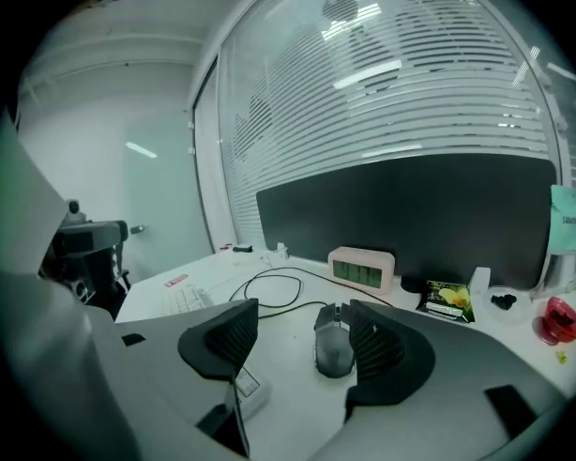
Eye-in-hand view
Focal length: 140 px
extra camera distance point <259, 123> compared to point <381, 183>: 29.1cm
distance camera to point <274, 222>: 49.5cm
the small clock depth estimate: 24.8cm
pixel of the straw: not in this picture
